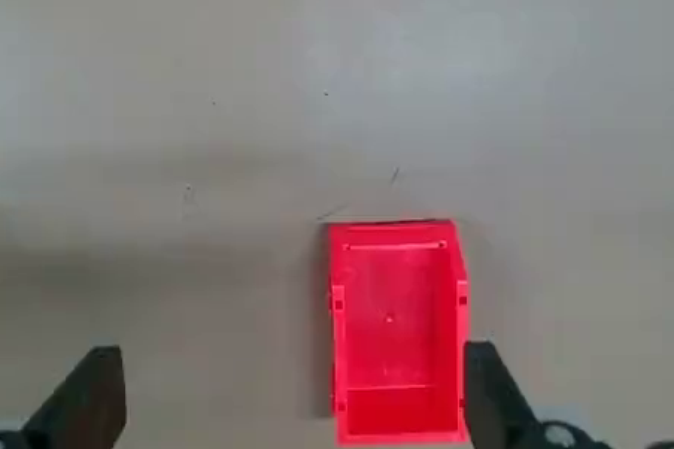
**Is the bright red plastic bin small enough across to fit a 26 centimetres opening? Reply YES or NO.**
YES

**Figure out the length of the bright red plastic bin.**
The length of the bright red plastic bin is about 18.5 centimetres.

